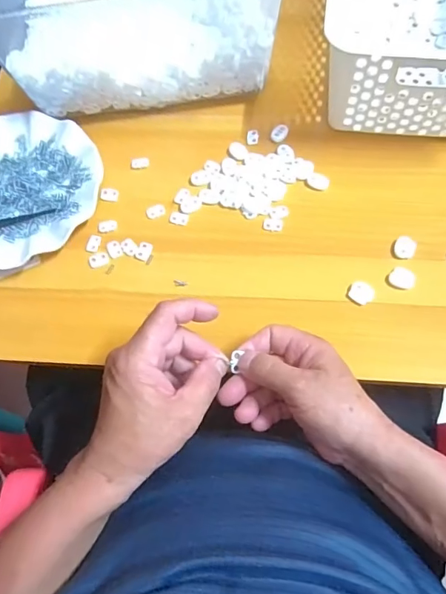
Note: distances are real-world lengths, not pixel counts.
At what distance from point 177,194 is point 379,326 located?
24.8 cm

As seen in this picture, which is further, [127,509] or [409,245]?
[409,245]

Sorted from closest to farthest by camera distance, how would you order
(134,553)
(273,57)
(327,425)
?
(134,553)
(327,425)
(273,57)

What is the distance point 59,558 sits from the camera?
0.301 metres

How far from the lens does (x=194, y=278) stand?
451mm

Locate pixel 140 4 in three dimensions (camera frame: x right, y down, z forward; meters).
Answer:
(-0.099, -0.352, 0.574)

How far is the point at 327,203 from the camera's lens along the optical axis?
468mm

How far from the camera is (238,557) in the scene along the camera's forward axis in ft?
0.866

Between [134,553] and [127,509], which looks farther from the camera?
[127,509]

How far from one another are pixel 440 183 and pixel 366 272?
0.128 metres

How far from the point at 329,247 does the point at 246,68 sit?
213mm

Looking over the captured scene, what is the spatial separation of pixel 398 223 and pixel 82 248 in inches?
12.66

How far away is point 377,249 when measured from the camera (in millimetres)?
443

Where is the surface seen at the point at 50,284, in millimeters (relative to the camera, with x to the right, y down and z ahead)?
(-170, -11, 455)

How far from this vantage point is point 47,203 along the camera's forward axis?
49.1 cm

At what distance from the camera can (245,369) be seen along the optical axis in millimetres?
356

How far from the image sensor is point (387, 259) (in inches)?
17.22

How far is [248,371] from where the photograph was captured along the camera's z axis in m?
0.353

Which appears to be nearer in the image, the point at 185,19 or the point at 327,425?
the point at 327,425

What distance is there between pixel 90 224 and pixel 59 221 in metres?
0.031

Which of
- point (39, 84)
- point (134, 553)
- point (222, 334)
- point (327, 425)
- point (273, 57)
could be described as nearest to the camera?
point (134, 553)

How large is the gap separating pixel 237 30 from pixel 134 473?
1.469 feet

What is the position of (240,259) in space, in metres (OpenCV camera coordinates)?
(0.018, -0.037, 0.454)
